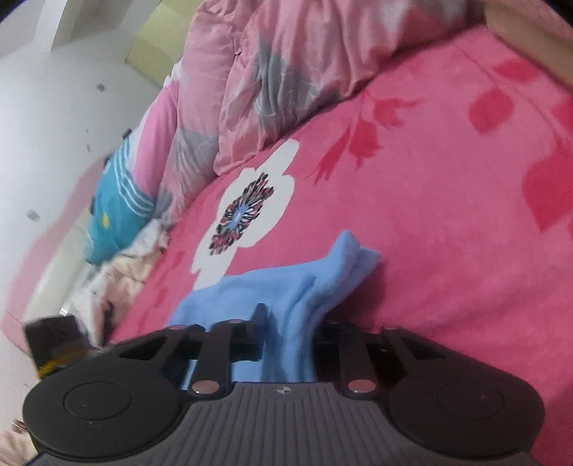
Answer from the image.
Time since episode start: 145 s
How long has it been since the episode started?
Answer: 145 seconds
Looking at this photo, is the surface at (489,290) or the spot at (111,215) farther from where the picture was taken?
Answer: The spot at (111,215)
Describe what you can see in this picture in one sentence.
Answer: A dark gripper is at a piece of light blue cloth lying on a red floral-patterned fabric, with more crumpled fabric in the background.
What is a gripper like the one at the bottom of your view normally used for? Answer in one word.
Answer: Grasping
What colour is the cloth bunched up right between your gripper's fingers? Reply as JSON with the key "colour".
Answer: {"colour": "light blue"}
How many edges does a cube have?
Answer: 12 edges
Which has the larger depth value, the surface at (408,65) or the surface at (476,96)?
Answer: The surface at (408,65)
